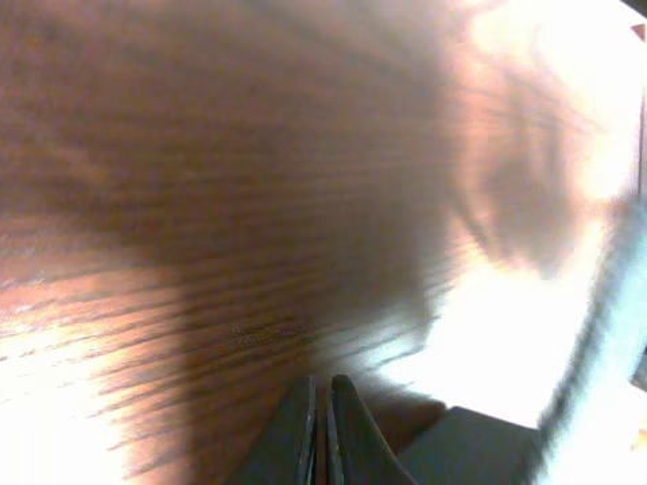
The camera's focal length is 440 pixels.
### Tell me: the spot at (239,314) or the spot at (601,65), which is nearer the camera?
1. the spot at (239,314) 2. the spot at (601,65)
1

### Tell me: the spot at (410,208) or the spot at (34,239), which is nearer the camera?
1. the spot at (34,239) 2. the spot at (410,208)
1

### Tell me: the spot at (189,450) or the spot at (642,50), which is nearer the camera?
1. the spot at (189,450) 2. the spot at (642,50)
1

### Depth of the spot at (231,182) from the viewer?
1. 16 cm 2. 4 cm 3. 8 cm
1

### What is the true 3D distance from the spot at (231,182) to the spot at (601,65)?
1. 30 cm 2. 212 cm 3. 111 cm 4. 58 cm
4

